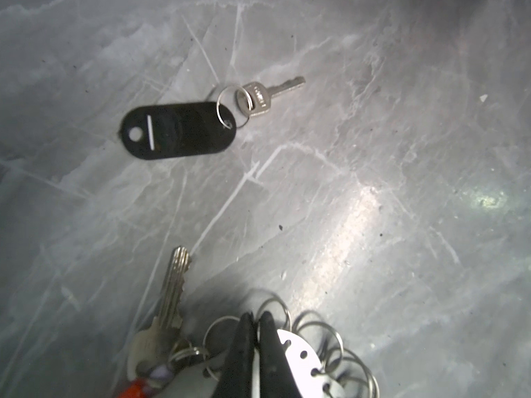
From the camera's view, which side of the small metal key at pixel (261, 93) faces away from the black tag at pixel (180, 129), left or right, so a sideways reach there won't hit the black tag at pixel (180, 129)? right
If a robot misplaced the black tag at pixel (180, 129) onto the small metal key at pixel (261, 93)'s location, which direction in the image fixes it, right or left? left
